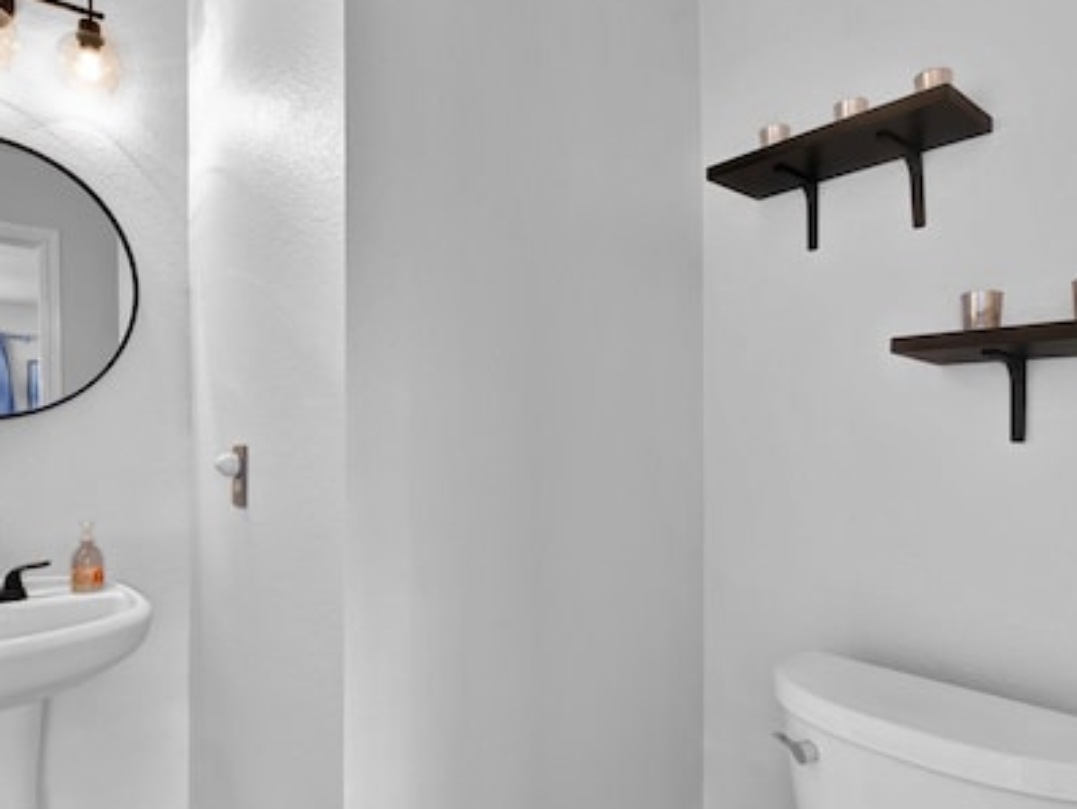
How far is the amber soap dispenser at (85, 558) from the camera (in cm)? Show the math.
Opposite edges: (87, 523), (87, 592)
Physical size ≈ 14.6 cm
Size in the image = 592 − 523 = 69 px
Focal length ≈ 730 px
Depth = focal length × physical size / size in the image = 730 × 14.6 / 69 = 154.5 cm
